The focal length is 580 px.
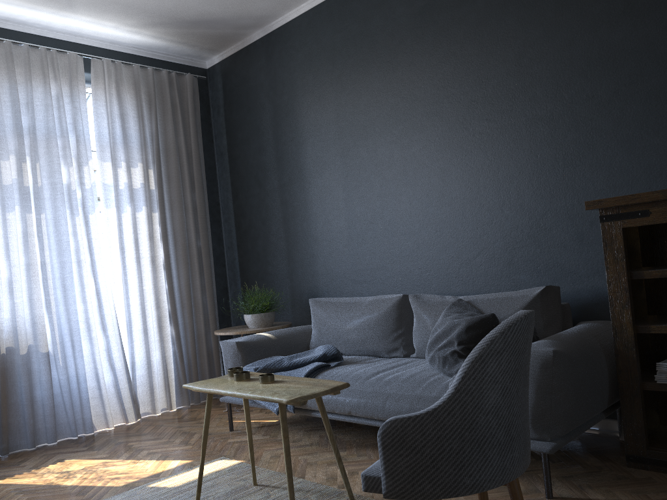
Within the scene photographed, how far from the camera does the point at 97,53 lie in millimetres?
4610

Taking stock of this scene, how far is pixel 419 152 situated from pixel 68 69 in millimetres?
2668

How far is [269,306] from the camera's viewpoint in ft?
14.0

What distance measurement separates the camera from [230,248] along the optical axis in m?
5.24

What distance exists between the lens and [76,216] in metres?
4.14

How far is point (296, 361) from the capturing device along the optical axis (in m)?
3.43

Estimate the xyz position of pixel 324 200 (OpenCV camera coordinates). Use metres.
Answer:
(-0.07, -0.44, 4.34)

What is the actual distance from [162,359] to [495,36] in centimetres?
334

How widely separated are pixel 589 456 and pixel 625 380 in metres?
0.45

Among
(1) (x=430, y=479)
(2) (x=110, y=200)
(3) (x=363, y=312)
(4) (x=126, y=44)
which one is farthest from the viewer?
(4) (x=126, y=44)

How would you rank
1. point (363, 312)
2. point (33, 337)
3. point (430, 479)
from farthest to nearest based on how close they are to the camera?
point (33, 337) → point (363, 312) → point (430, 479)

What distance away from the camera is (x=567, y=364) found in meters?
2.27

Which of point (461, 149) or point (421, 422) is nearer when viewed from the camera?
point (421, 422)

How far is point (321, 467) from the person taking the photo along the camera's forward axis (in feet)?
9.51

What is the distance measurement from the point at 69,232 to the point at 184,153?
3.82ft

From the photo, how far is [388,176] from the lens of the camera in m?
3.89

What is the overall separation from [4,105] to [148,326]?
1849 millimetres

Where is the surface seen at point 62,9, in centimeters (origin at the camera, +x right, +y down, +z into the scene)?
(-190, -176, 406)

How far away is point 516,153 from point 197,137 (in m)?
2.83

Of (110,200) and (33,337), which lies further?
(110,200)

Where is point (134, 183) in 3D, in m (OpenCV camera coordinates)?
(-1.55, -0.59, 4.51)

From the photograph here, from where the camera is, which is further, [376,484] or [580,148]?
[580,148]

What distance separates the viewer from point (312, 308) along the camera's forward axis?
3991mm
